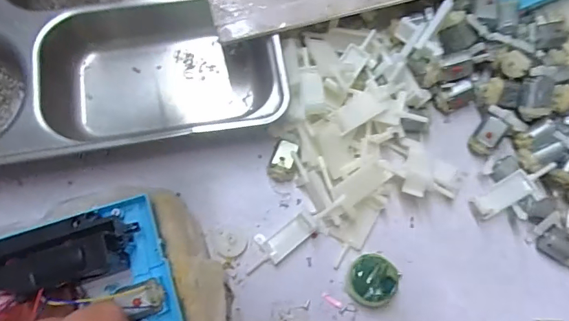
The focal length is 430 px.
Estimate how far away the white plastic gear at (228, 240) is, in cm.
30.1
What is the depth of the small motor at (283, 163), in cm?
31.1
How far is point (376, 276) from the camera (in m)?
0.282
